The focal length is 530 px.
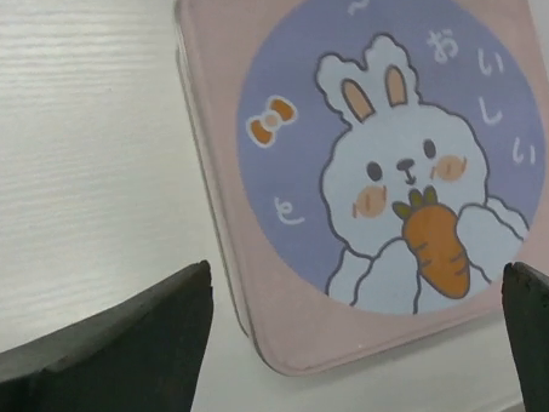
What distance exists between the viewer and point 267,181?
0.234m

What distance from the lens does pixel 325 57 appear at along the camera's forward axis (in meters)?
0.245

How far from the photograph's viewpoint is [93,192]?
28.1 centimetres

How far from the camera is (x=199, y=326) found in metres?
0.141

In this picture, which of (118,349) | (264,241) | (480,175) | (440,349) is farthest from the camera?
(440,349)

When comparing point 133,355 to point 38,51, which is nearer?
point 133,355

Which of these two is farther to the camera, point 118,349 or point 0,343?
point 0,343

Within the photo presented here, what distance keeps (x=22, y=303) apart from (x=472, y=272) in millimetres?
219

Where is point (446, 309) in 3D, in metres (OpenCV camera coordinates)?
(0.082, 0.050, 0.240)

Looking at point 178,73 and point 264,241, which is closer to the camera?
point 264,241

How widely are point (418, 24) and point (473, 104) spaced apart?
49 millimetres

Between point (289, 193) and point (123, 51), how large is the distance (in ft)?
0.400

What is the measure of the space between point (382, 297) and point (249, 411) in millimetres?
108

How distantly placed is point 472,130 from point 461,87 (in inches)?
0.89

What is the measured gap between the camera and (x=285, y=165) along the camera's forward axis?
237 millimetres

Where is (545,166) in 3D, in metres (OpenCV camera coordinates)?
(0.144, -0.021, 0.259)

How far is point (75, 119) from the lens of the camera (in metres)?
0.281

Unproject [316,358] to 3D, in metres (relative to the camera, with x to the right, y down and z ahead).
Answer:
(0.019, 0.067, 0.229)

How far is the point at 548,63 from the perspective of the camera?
33.4cm

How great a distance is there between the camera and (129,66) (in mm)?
286

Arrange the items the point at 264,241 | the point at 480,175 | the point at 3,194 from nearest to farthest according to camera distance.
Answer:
the point at 264,241
the point at 480,175
the point at 3,194

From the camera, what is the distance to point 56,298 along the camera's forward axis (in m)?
0.276
